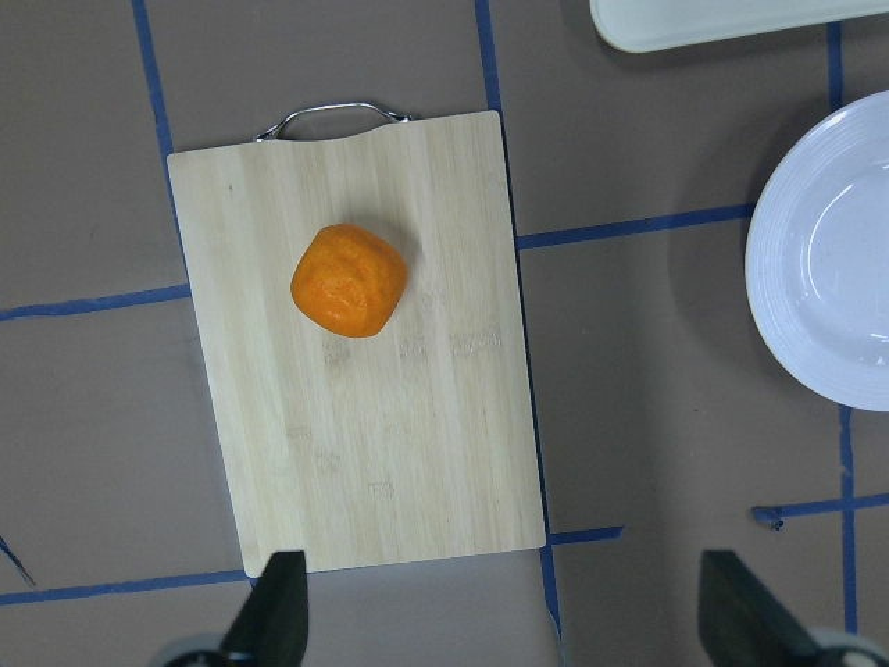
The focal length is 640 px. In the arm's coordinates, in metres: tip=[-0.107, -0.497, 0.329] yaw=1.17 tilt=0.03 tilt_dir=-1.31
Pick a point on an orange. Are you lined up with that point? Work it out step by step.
Orange: pixel (350, 277)
Where the gripper would land: (477, 357)
Offset right in the image ≈ -0.079 m
Offset up in the image ≈ 0.063 m
Image right, in the arm's axes = (cos(yaw), sin(yaw)) = (cos(1.17), sin(1.17)) = (0.390, 0.921)
Image up, in the arm's axes = (-sin(yaw), cos(yaw)) = (-0.921, 0.390)
Move = offset right × image right + offset up × image up = -0.079 × (0.390, 0.921) + 0.063 × (-0.921, 0.390) = (-0.089, -0.048) m
Goal = tip + move = (-0.107, -0.497) + (-0.089, -0.048) = (-0.196, -0.545) m
Distance to move = √((-0.089)² + (-0.048)²) = 0.101 m
Lined up (within 0.02 m)? 0.101 ≥ 0.02, so no
